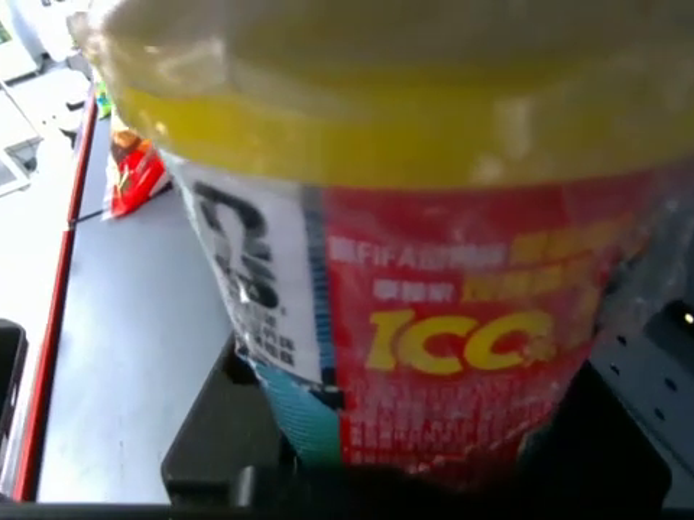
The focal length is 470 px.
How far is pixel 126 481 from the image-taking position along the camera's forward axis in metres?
0.259

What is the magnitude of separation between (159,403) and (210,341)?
0.048 metres

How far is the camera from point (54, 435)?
293mm

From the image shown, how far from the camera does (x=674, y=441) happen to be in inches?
7.78

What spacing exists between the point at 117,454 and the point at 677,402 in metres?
0.283

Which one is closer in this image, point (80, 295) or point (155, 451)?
point (155, 451)

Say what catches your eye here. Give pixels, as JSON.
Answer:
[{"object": "back canister", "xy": [464, 289]}]

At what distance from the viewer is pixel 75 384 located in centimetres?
31.5

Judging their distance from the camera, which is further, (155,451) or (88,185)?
(88,185)

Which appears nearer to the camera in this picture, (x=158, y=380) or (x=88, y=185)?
(x=158, y=380)

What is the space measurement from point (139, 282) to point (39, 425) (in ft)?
0.388

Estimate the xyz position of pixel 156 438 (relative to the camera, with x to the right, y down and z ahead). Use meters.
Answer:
(-0.110, 0.103, 0.272)

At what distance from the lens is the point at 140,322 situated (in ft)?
1.115

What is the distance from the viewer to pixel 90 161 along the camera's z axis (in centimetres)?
55.5

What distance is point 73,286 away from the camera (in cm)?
38.8

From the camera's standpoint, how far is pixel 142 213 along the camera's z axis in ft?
1.456

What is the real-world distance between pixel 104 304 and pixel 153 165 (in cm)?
15.3

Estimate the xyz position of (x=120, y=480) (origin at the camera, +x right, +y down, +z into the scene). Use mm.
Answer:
(-126, 122, 261)
